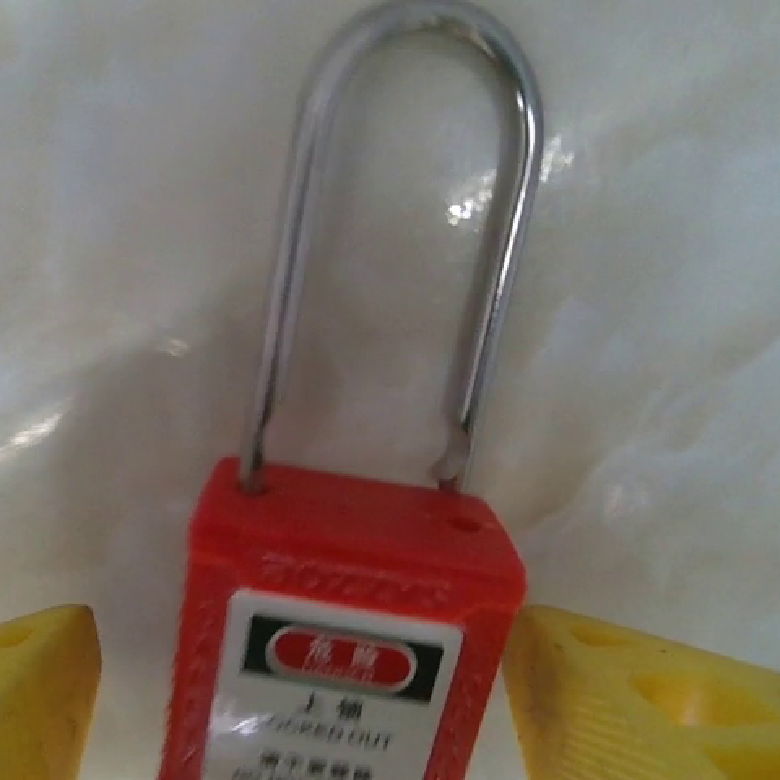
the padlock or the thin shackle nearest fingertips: padlock
